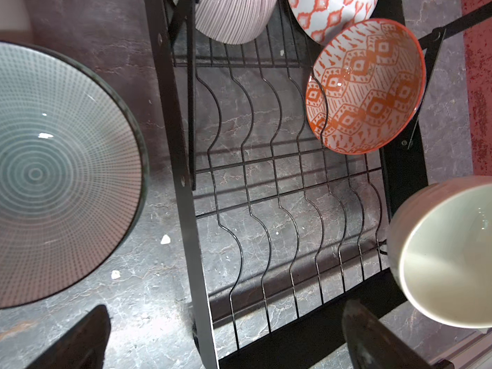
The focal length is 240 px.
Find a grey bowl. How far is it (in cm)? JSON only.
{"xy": [3, 173], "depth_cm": 14.0}
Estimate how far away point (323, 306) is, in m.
0.266
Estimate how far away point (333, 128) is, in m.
0.276
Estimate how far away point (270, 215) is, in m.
0.266
